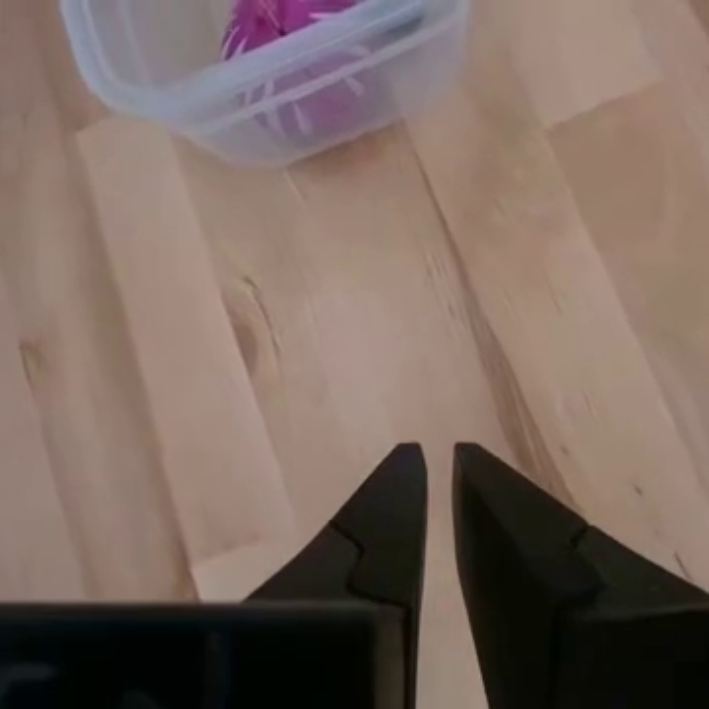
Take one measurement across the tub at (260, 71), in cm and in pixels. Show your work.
Actual size ≈ 11.9 cm
Edge pixels: (85, 83), (438, 83)
Size in the image = 438 − 85 = 353 px
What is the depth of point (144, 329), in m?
0.262
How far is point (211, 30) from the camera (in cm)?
27.2
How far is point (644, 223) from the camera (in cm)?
23.2
